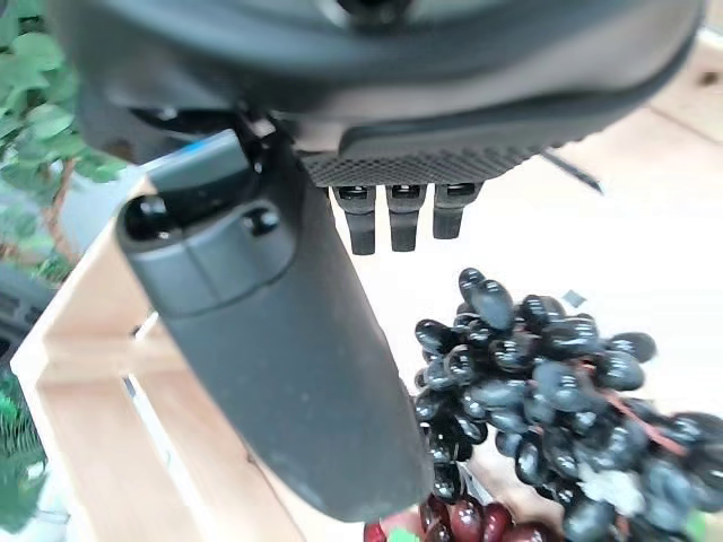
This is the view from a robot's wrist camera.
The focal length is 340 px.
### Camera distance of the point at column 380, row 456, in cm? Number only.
8.8

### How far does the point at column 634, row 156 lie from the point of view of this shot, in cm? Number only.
19.0

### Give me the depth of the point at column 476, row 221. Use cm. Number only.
24.0

